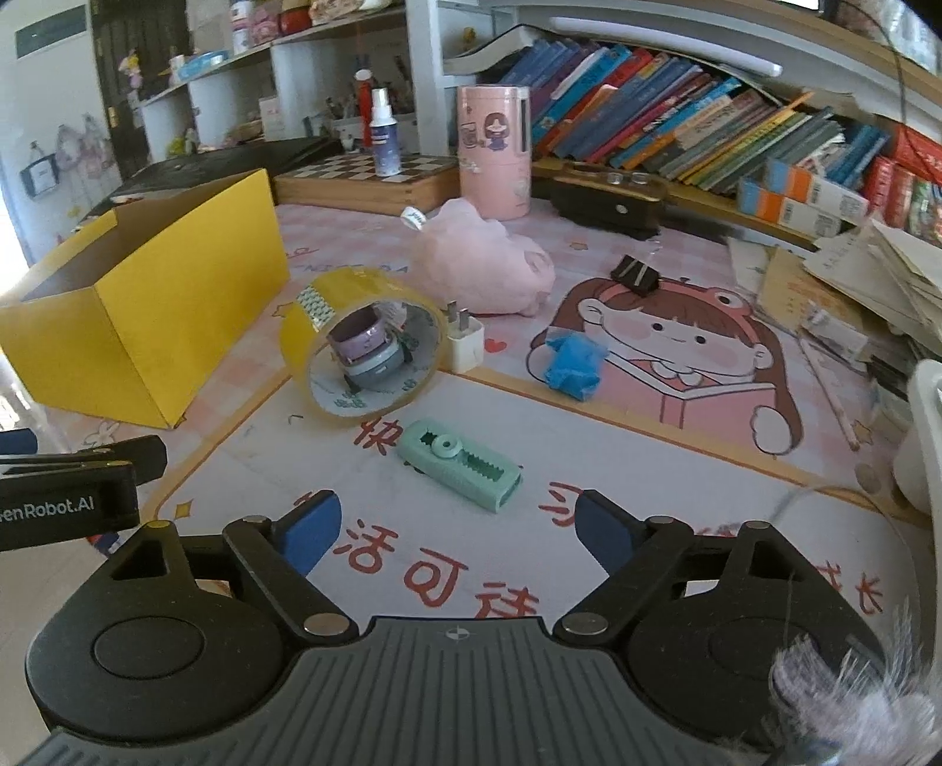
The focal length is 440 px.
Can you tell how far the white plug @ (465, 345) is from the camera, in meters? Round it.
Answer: Its depth is about 0.28 meters.
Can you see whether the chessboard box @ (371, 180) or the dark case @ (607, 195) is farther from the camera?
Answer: Probably the chessboard box.
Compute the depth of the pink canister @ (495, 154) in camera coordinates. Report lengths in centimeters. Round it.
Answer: It's 43 centimeters away.
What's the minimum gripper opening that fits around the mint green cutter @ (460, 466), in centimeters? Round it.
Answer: Looks like 3 centimeters.
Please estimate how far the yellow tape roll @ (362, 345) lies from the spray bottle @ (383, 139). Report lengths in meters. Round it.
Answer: My estimate is 0.36 meters.
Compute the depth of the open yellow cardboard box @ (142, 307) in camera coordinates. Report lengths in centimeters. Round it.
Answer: I'd say 22 centimeters.
